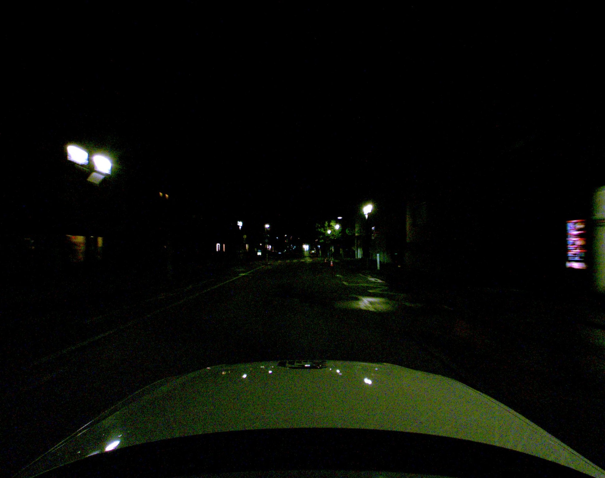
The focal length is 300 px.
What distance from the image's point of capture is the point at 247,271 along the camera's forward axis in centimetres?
2101

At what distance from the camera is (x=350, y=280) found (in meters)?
14.4

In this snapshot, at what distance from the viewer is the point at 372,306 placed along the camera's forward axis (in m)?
7.81

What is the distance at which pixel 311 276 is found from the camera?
1675 cm

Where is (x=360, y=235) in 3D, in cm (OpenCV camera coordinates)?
(716, -45, 3630)

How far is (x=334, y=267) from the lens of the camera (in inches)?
919

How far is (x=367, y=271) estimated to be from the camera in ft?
62.7

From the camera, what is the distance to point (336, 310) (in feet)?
24.3

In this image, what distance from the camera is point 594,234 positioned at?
7394mm

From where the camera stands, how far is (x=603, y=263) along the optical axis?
7275mm
